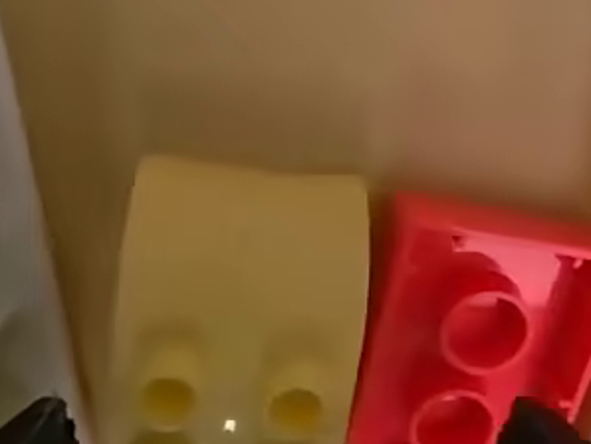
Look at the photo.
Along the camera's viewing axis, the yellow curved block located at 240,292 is 10.0 cm out.
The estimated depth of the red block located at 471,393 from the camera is 11.2 cm.
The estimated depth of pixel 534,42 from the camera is 10.5 cm.
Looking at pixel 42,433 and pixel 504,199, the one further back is pixel 504,199.
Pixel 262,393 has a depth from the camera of 10.3 cm.
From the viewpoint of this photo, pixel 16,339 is 10.6 cm away.
